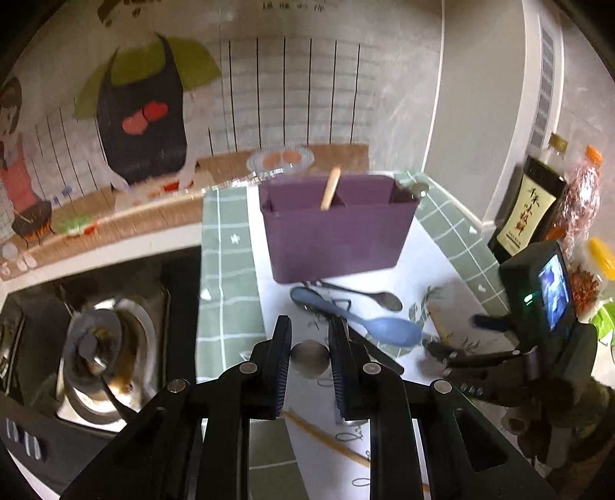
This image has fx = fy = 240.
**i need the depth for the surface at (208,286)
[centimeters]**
29.1

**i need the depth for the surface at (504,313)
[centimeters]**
26.1

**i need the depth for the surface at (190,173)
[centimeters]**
34.9

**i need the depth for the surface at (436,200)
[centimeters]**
39.4

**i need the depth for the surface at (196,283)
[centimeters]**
29.6

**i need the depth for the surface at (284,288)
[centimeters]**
29.9

